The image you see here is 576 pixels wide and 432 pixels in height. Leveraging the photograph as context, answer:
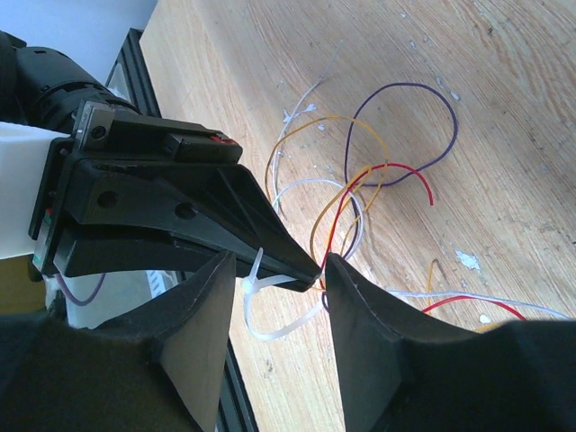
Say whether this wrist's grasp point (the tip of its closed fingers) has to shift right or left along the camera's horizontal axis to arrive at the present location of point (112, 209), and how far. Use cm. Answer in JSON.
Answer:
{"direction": "left", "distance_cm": 6.6}

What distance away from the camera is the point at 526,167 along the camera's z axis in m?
0.20

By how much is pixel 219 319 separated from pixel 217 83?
1.213 ft

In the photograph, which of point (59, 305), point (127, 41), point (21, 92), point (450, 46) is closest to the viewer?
point (21, 92)

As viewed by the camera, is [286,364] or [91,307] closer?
[286,364]

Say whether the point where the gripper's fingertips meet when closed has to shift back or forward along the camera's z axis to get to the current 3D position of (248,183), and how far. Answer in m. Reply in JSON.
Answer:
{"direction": "forward", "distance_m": 0.061}

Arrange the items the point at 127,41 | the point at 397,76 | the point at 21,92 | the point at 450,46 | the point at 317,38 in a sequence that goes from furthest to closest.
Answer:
the point at 127,41 → the point at 317,38 → the point at 397,76 → the point at 450,46 → the point at 21,92

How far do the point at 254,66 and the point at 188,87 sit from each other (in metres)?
0.14

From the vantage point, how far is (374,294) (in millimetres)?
97

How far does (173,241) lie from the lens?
0.17m

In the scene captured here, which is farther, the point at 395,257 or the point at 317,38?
the point at 317,38

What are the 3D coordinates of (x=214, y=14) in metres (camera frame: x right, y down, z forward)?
(-0.095, -0.256, 0.441)

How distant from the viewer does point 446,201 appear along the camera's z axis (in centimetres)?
22.7

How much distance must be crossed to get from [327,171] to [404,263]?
10.0 cm

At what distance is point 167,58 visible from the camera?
0.52 m

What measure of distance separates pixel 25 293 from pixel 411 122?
2.90 meters

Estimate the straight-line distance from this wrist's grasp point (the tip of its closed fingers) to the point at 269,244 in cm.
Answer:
3.4

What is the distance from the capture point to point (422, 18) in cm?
24.8

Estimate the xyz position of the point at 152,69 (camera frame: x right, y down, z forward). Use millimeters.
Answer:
(-218, -235, 555)

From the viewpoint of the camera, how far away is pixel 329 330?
0.28m

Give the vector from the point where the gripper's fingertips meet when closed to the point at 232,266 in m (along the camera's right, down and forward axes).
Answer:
(-0.017, 0.002, -0.007)

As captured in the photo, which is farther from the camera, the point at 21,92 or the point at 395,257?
the point at 395,257

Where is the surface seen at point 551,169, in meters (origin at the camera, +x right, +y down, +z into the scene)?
(0.142, -0.026, 0.190)

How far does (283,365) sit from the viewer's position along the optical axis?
0.32 m

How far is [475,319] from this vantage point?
21.0 centimetres

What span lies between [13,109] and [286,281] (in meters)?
0.17

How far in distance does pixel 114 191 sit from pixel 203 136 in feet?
0.22
